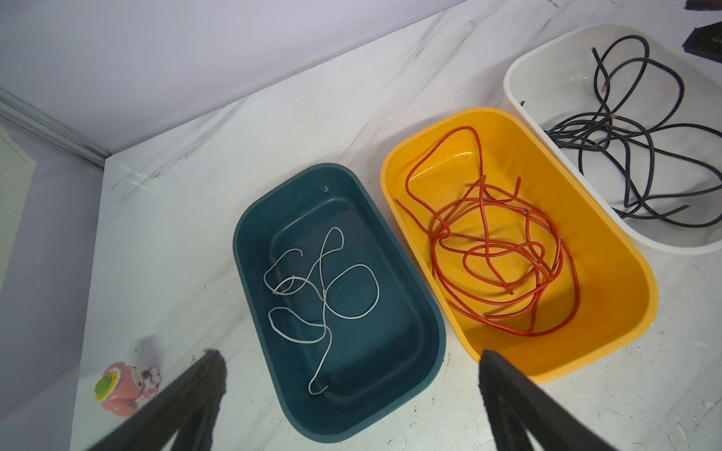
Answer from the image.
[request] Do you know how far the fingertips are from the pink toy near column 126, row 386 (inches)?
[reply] 13.5 inches
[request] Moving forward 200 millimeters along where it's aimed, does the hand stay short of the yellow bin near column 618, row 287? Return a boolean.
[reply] False
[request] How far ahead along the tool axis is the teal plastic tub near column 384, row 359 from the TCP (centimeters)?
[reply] 12.3 centimeters
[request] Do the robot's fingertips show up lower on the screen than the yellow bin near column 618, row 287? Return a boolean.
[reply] True
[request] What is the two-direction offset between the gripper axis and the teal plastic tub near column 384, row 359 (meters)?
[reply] 0.036 meters to the right; 0.162 meters down
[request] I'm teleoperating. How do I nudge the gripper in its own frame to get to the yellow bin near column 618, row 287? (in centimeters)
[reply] 23.7 centimeters to the right; 6.2 centimeters down; 11.3 centimeters forward
